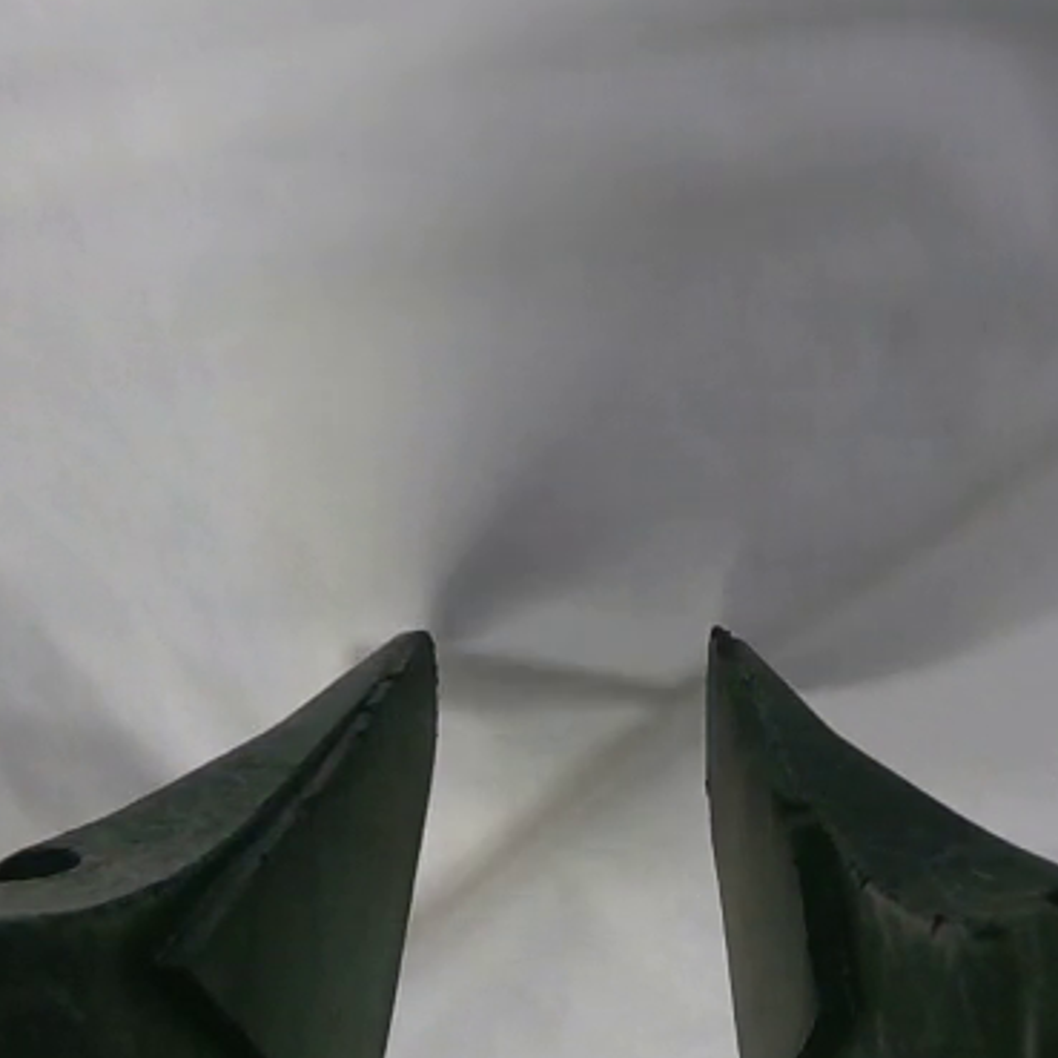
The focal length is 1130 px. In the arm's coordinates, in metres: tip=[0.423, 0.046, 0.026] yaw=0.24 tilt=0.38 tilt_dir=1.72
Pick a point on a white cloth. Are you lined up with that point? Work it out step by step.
White cloth: pixel (230, 262)
Spot straight below the gripper: (568, 624)
Gap right in the picture ≈ -0.038 m
Gap up in the picture ≈ 0.052 m
Picture right, in the arm's axes = (cos(yaw), sin(yaw)) = (cos(0.24), sin(0.24)) = (0.971, 0.238)
Picture up, in the arm's axes = (-sin(yaw), cos(yaw)) = (-0.238, 0.971)
Move = gap right × picture right + gap up × picture up = -0.038 × (0.971, 0.238) + 0.052 × (-0.238, 0.971) = (-0.049, 0.041) m
Goal = tip + move = (0.423, 0.046) + (-0.049, 0.041) = (0.374, 0.087) m
Length of the move = √((-0.049)² + 0.041²) = 0.064 m
Lined up (within 0.02 m)? 0.064 ≥ 0.02, so no
